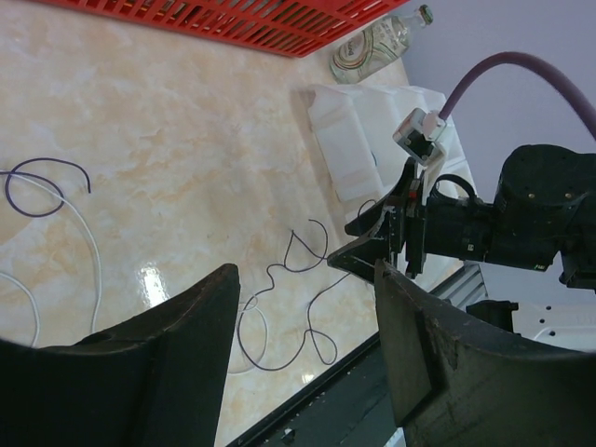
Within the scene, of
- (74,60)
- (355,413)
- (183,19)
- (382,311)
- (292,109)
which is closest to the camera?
(382,311)

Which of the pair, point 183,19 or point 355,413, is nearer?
point 183,19

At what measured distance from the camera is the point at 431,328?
0.267ft

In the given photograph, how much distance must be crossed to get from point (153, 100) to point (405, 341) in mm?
358

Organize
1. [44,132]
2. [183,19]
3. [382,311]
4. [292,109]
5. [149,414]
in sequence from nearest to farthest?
[149,414] → [382,311] → [44,132] → [183,19] → [292,109]

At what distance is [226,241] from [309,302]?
137 mm

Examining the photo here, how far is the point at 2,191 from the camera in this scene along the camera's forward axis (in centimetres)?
26.4

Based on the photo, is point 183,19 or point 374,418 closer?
point 183,19

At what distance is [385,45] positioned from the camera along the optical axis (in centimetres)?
53.7

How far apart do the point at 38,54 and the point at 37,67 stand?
1.2 cm

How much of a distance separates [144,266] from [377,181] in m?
0.30

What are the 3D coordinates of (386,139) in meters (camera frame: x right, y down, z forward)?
(0.132, -0.135, 0.576)

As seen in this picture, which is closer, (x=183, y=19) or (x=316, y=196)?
(x=183, y=19)

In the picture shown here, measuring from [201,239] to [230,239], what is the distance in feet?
0.11

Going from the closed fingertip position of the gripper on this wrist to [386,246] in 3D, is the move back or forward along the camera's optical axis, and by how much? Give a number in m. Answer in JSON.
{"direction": "forward", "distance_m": 0.197}

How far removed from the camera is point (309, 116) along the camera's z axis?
535mm

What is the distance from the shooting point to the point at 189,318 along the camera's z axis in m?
0.09

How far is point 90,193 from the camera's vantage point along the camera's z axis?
0.31 metres

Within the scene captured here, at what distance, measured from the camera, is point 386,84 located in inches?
29.29

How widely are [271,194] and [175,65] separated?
17.8 centimetres

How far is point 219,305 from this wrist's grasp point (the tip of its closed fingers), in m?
0.04

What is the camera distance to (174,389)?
3.08 inches

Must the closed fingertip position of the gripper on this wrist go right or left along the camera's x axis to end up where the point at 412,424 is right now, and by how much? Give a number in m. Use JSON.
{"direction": "right", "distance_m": 0.028}

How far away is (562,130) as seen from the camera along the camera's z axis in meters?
0.71

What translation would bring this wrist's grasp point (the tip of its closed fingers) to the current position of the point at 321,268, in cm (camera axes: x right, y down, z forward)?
(2.4, 4.0, 33.8)

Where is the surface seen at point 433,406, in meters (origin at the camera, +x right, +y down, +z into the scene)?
(0.028, 0.040, 0.078)

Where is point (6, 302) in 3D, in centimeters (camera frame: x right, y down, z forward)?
(-20.8, 5.5, 25.2)
